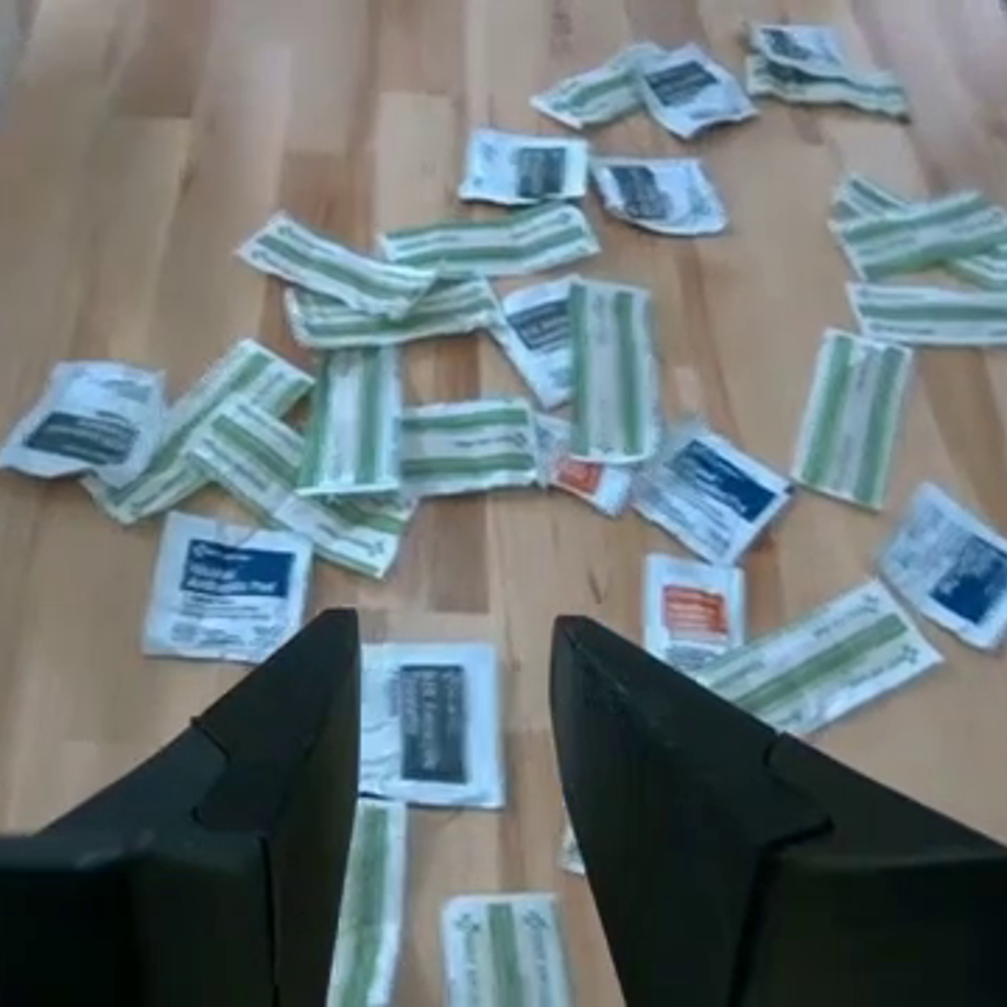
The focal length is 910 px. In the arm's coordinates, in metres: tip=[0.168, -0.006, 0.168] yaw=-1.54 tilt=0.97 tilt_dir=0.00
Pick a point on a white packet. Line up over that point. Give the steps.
White packet: pixel (958, 569)
Going straight down, the gripper lands at: (400, 939)
Offset right in the picture ≈ 0.198 m
Offset up in the picture ≈ 0.121 m
Picture right, in the arm's axes = (cos(yaw), sin(yaw)) = (cos(-1.54), sin(-1.54)) = (0.031, -1.000)
Picture up, in the arm's axes = (-sin(yaw), cos(yaw)) = (1.000, 0.031)
Move = offset right × picture right + offset up × picture up = 0.198 × (0.031, -1.000) + 0.121 × (1.000, 0.031) = (0.127, -0.194) m
Target = tip + move = (0.168, -0.006) + (0.127, -0.194) = (0.295, -0.200) m
Distance to move = √(0.127² + (-0.194)²) = 0.232 m
Lined up before moving (within 0.02 m)? 0.232 ≥ 0.02, so no
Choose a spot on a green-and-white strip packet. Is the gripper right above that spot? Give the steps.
Green-and-white strip packet: pixel (373, 283)
Going straight down, the gripper lands at: (400, 939)
Offset right in the picture ≈ -0.011 m
Offset up in the picture ≈ 0.241 m
Picture right, in the arm's axes = (cos(yaw), sin(yaw)) = (cos(-1.54), sin(-1.54)) = (0.031, -1.000)
Picture up, in the arm's axes = (-sin(yaw), cos(yaw)) = (1.000, 0.031)
Move = offset right × picture right + offset up × picture up = -0.011 × (0.031, -1.000) + 0.241 × (1.000, 0.031) = (0.241, 0.018) m
Target = tip + move = (0.168, -0.006) + (0.241, 0.018) = (0.409, 0.012) m
Distance to move = √(0.241² + 0.018²) = 0.242 m
Lined up (within 0.02 m)? 0.242 ≥ 0.02, so no
